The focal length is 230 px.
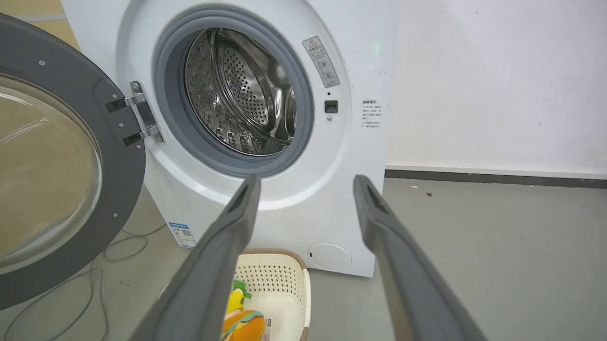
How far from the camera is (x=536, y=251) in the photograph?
0.630 m

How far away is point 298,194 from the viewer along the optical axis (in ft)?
1.717

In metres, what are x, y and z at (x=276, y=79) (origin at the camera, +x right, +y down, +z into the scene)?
(-0.084, -0.300, 0.781)

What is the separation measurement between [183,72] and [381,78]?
0.418m

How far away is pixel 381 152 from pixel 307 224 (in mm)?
249

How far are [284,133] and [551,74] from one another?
874mm

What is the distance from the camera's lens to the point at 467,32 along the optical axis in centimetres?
67.0

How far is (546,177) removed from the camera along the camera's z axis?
0.828 meters

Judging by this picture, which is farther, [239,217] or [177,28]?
[177,28]

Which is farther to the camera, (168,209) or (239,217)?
(168,209)

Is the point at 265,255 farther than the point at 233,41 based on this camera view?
No

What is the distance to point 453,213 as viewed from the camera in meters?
0.792

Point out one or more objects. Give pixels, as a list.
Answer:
- thin cable [118, 246]

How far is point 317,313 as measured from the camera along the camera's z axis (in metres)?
0.566

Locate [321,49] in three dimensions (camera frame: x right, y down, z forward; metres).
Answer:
(0.031, -0.186, 0.360)

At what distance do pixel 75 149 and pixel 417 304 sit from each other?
1.839 feet

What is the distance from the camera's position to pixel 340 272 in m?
0.620

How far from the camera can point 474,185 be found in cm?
90.7
